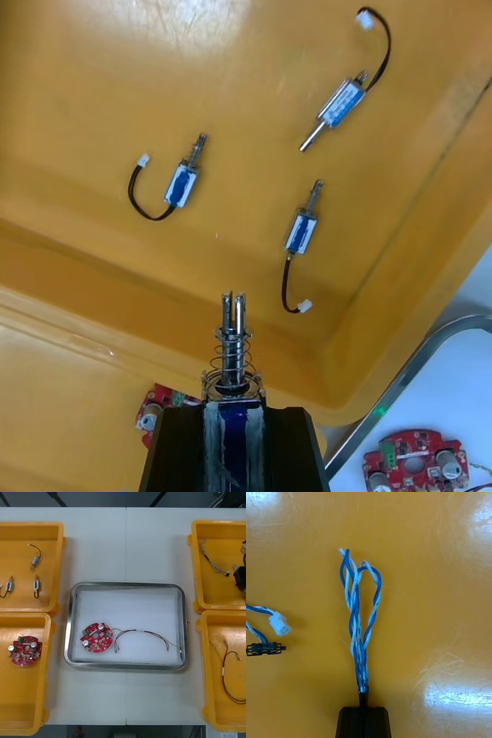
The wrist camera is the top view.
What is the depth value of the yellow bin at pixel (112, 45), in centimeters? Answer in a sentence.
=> The distance between the lens and the yellow bin at pixel (112, 45) is 24.9 cm.
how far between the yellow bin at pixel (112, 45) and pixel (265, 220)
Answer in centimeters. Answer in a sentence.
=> From the yellow bin at pixel (112, 45) to pixel (265, 220) it is 15.4 cm.
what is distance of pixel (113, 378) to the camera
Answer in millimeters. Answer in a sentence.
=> The range from the camera to pixel (113, 378) is 357 mm.
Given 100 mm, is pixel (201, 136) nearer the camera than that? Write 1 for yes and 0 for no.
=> 0
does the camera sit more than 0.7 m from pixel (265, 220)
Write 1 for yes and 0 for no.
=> 0
